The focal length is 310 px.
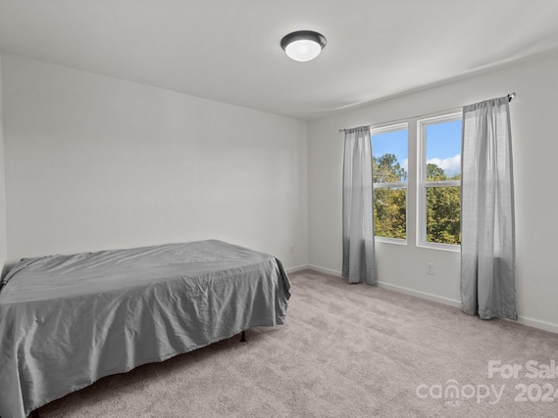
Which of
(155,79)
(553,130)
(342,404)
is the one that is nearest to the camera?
(342,404)

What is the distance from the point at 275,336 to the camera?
8.84 ft

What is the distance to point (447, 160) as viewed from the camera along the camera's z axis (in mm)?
3532

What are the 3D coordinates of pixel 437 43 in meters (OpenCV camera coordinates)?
(1.26, -1.31, 2.43)

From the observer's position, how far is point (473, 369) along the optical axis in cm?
218

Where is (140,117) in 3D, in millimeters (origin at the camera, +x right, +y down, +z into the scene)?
(-1506, -993, 3311)

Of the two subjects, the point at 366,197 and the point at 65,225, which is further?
the point at 366,197

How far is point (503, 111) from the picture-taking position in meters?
2.91

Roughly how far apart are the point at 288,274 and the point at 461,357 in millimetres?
2677

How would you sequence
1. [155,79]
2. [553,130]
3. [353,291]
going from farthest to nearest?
[353,291] → [155,79] → [553,130]

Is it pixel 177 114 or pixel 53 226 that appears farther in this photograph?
pixel 177 114

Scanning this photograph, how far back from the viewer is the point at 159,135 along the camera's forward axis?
3.45 meters

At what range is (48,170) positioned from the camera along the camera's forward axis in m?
2.78

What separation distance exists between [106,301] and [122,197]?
1.59 meters

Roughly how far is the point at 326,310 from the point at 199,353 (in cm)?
140

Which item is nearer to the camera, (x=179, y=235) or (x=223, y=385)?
(x=223, y=385)

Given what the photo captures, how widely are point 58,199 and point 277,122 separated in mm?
2959

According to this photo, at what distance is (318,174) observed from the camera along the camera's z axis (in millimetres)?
4859

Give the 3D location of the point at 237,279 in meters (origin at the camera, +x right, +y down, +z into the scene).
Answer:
(-0.34, 0.58, 2.49)

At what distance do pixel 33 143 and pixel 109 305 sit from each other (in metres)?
1.83

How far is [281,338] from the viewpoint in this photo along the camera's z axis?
2653 millimetres

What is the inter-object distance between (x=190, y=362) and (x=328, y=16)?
2660mm

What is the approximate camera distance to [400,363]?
2246mm
